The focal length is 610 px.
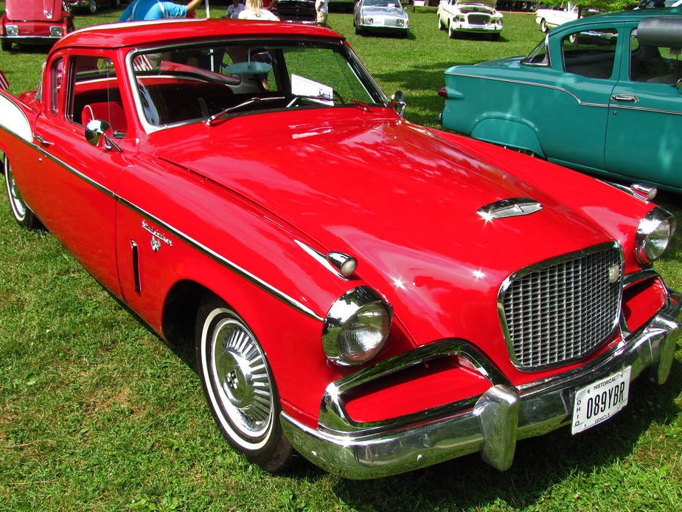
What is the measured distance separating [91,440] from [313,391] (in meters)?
1.30

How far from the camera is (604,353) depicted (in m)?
2.48

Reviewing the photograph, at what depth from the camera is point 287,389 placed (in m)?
2.13

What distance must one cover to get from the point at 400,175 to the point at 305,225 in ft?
2.09

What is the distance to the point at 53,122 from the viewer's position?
3764mm

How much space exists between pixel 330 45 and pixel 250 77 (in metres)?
0.59

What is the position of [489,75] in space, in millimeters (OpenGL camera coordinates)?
(1480, 1792, -6119)

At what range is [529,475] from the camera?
256cm

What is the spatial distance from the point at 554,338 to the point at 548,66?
14.4 ft

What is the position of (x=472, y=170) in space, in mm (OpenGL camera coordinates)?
(625, 404, -2916)

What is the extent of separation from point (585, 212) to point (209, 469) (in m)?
2.14

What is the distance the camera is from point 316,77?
3705mm

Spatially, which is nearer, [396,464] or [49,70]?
[396,464]

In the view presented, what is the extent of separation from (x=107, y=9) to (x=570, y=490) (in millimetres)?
25962

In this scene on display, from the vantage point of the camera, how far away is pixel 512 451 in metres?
2.12

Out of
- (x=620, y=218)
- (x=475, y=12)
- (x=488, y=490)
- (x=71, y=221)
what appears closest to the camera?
(x=488, y=490)

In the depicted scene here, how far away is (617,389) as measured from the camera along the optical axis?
2.42 m

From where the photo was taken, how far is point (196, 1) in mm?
7169

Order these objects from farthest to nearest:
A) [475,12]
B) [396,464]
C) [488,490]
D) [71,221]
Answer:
[475,12] → [71,221] → [488,490] → [396,464]

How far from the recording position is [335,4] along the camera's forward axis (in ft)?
89.0

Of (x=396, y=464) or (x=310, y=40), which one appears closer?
(x=396, y=464)

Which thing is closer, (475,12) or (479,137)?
(479,137)

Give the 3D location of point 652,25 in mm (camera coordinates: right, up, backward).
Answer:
(2568, 1898, -5099)
